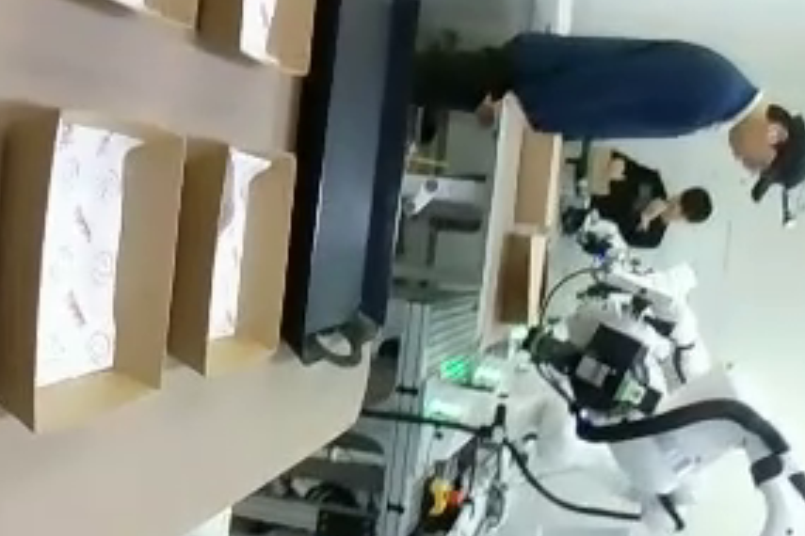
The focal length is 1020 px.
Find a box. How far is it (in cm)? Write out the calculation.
Position in the image: (43, 407)
Opposite edges: (71, 424), (97, 115)
Size in pixels = sqrt((97 - 71)**2 + (424 - 115)**2) = 310 px
Physical size ~ 15.6 cm
Distance = focal length * physical size / size in pixels = 1020 * 15.6 / 310 = 51.3 cm
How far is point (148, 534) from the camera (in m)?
0.65
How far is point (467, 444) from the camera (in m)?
3.03
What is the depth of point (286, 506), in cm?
271.6
